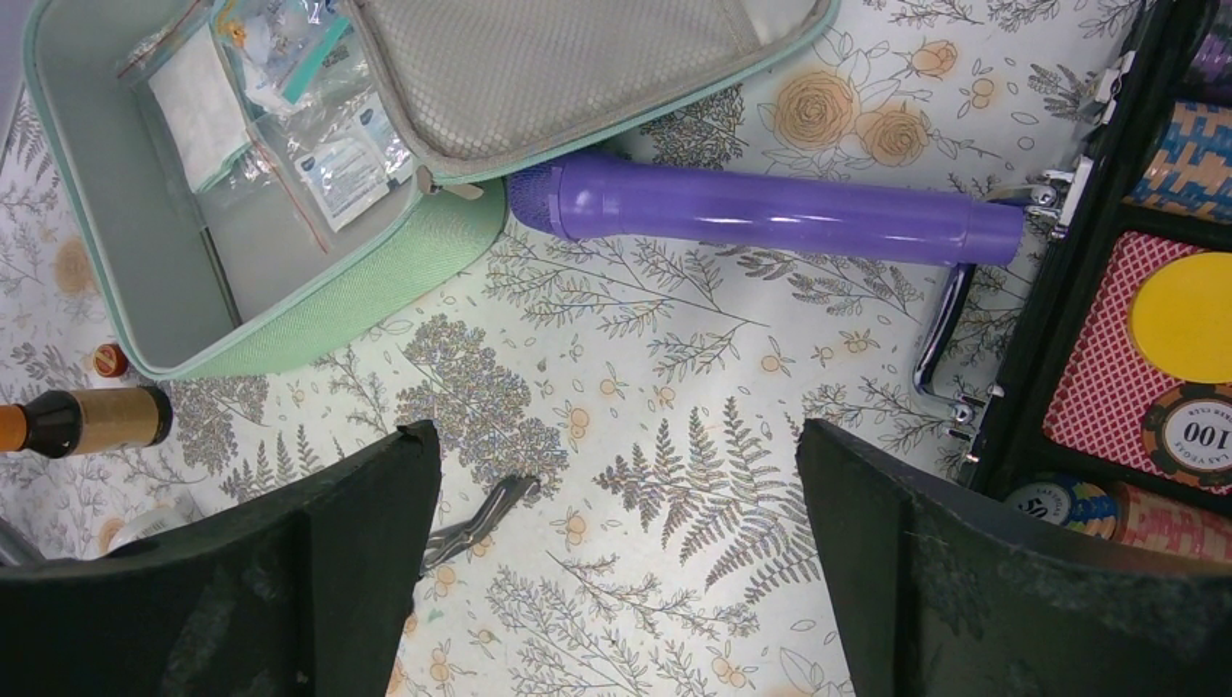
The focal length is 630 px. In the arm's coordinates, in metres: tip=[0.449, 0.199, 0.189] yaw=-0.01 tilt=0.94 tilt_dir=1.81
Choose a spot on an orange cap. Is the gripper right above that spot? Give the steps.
Orange cap: at (15, 427)
Spot straight below the gripper: (740, 399)
Gap right in the picture ~ -0.422 m
Gap up in the picture ~ -0.018 m
Picture right, in the arm's axes = (cos(yaw), sin(yaw)) = (cos(-0.01), sin(-0.01)) = (1.000, -0.010)
Picture up, in the arm's axes = (-sin(yaw), cos(yaw)) = (0.010, 1.000)
Move = gap right * picture right + gap up * picture up = -0.422 * (1.000, -0.010) + (-0.018) * (0.010, 1.000) = (-0.422, -0.014) m
Target = tip + move = (0.449, 0.199) + (-0.422, -0.014) = (0.027, 0.185) m
Length of the move = sqrt((-0.422)**2 + (-0.014)**2) = 0.422 m
Lined up (within 0.02 m)? 0.422 >= 0.02, so no
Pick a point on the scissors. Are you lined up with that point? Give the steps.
Scissors: at (451, 540)
Spot straight below the gripper: (740, 399)
Gap right in the picture ~ -0.174 m
Gap up in the picture ~ -0.087 m
Picture right, in the arm's axes = (cos(yaw), sin(yaw)) = (cos(-0.01), sin(-0.01)) = (1.000, -0.010)
Picture up, in the arm's axes = (-sin(yaw), cos(yaw)) = (0.010, 1.000)
Move = gap right * picture right + gap up * picture up = -0.174 * (1.000, -0.010) + (-0.087) * (0.010, 1.000) = (-0.175, -0.085) m
Target = tip + move = (0.449, 0.199) + (-0.175, -0.085) = (0.274, 0.114) m
Length of the move = sqrt((-0.175)**2 + (-0.085)**2) = 0.195 m
Lined up (within 0.02 m)? 0.195 >= 0.02, so no
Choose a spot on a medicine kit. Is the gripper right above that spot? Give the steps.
Medicine kit: at (284, 204)
Spot straight below the gripper: (740, 399)
Gap right in the picture ~ -0.290 m
Gap up in the picture ~ 0.124 m
Picture right, in the arm's axes = (cos(yaw), sin(yaw)) = (cos(-0.01), sin(-0.01)) = (1.000, -0.010)
Picture up, in the arm's axes = (-sin(yaw), cos(yaw)) = (0.010, 1.000)
Move = gap right * picture right + gap up * picture up = -0.290 * (1.000, -0.010) + 0.124 * (0.010, 1.000) = (-0.289, 0.127) m
Target = tip + move = (0.449, 0.199) + (-0.289, 0.127) = (0.160, 0.326) m
Length of the move = sqrt((-0.289)**2 + 0.127**2) = 0.316 m
Lined up (within 0.02 m)? 0.316 >= 0.02, so no
